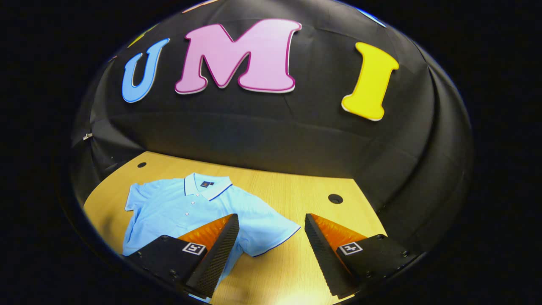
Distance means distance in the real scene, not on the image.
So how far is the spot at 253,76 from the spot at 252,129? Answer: 18.1cm
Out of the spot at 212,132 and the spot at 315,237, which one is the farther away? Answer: the spot at 212,132
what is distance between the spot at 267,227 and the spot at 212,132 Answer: 36.9cm
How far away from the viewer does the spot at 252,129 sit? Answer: 40.7cm
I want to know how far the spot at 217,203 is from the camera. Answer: 32.3cm
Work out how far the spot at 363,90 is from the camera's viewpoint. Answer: 28.1cm
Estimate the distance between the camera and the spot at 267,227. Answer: 27.4cm
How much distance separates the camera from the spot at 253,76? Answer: 30.1cm
